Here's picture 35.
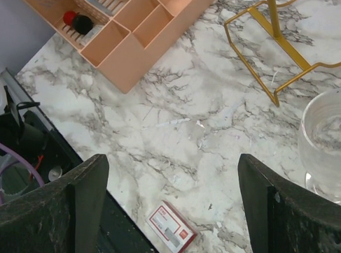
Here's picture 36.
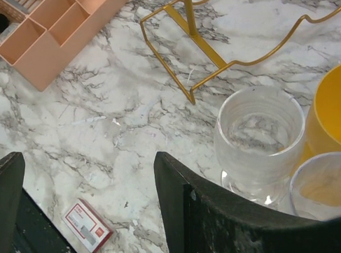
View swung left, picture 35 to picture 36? No
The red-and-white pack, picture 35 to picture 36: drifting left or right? Left
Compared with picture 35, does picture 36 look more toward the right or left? Right
